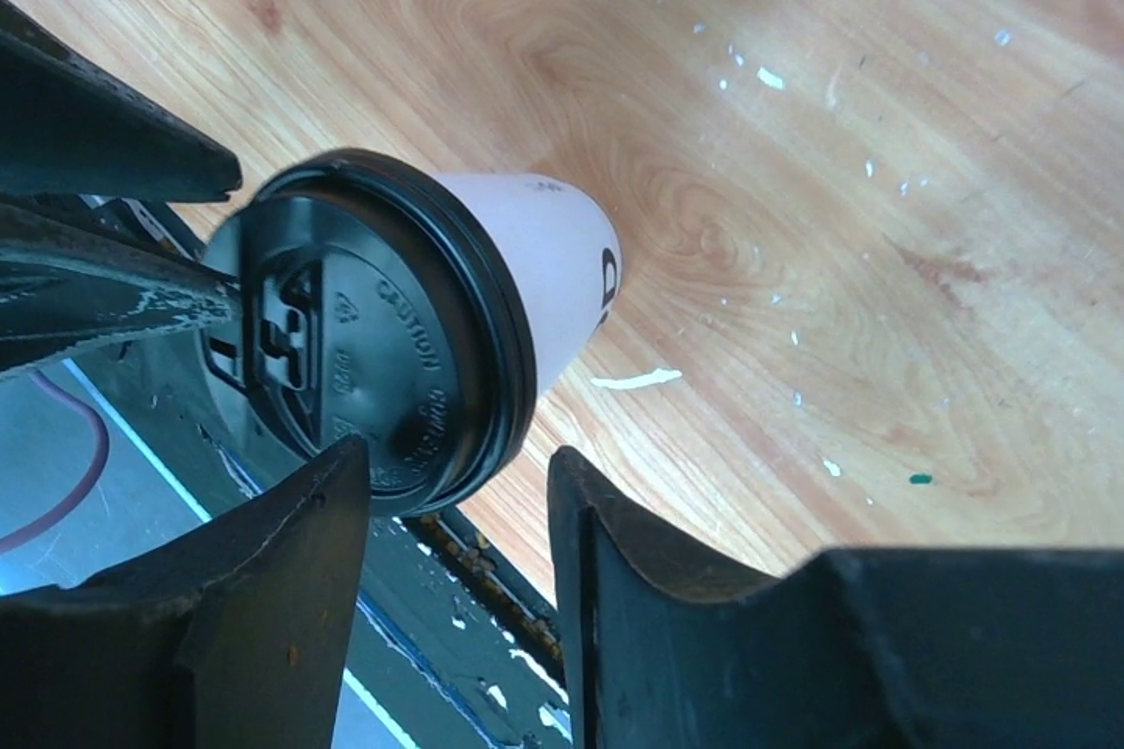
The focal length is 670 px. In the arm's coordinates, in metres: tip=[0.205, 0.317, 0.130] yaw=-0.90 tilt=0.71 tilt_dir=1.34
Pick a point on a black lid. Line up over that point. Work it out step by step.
Black lid: pixel (386, 334)
Going straight down, the gripper lands at: (456, 451)
Error right in the picture ~ -0.012 m
Error up in the picture ~ 0.027 m
Picture right, in the arm's axes = (cos(yaw), sin(yaw)) = (cos(-0.90), sin(-0.90)) = (0.622, -0.783)
Picture up, in the arm's axes = (-sin(yaw), cos(yaw)) = (0.783, 0.622)
Move = error right * picture right + error up * picture up = -0.012 * (0.622, -0.783) + 0.027 * (0.783, 0.622) = (0.014, 0.026) m
Goal = tip + move = (0.205, 0.317) + (0.014, 0.026) = (0.219, 0.343) m
Length of the move = sqrt(0.014**2 + 0.026**2) = 0.030 m
Lined up to begin with (within 0.02 m)? 0.030 >= 0.02, so no
